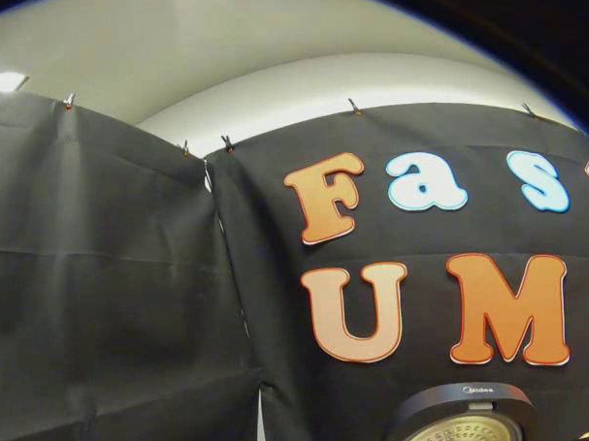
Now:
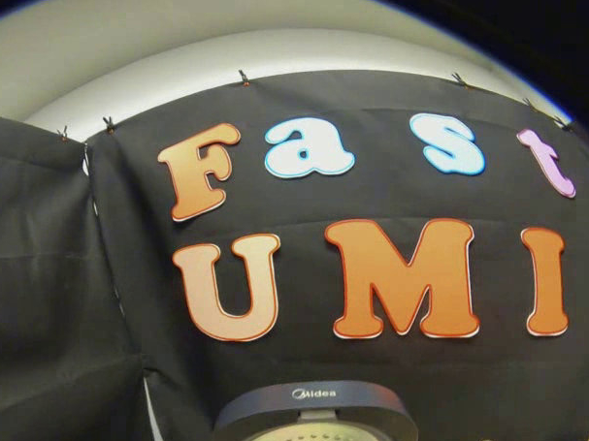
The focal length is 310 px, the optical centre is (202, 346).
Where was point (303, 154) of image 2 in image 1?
[422, 188]
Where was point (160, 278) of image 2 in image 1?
[280, 297]
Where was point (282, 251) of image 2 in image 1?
[407, 279]
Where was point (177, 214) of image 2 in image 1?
[307, 238]
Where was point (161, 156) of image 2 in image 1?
[287, 180]
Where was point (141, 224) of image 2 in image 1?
[263, 244]
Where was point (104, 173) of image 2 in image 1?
[226, 190]
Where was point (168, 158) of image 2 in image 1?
[295, 182]
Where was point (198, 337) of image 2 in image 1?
[318, 357]
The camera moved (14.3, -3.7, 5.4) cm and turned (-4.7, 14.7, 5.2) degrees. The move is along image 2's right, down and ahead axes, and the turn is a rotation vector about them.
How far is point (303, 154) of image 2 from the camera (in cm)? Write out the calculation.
In image 1: (422, 188)
Lens distortion: too large to triangulate
Depth by eye: about 63.8 cm
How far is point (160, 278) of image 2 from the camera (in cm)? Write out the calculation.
In image 1: (280, 297)
Lens distortion: too large to triangulate
Depth by eye: about 104.5 cm
